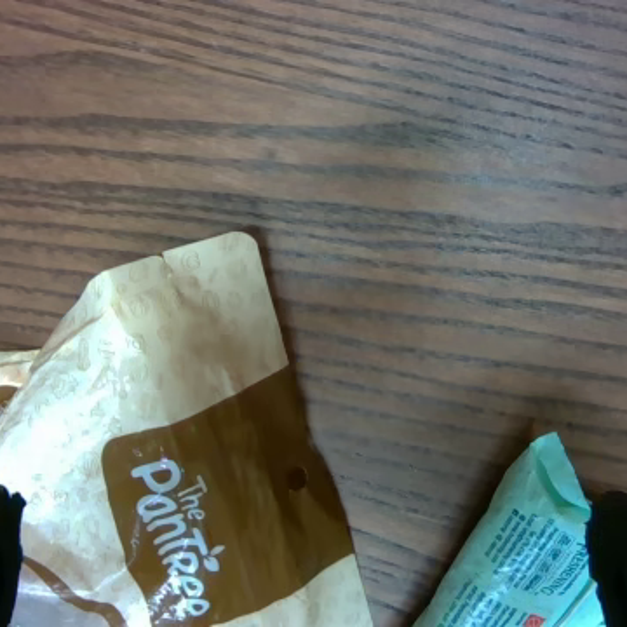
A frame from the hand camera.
1. Distance and direction, both horizontal and vertical, from the gripper's aim to the green packet @ <516, 584>? [meters]
Right by 0.055 metres and down by 0.064 metres
2. Please find the distance between the crinkled cream-yellow plastic packet @ <187, 532> and the gripper's fingertips. [meters]
0.077 metres
3. how far is the green packet @ <516, 584> in front of gripper along the direction its pointing
[meters]
0.040 metres
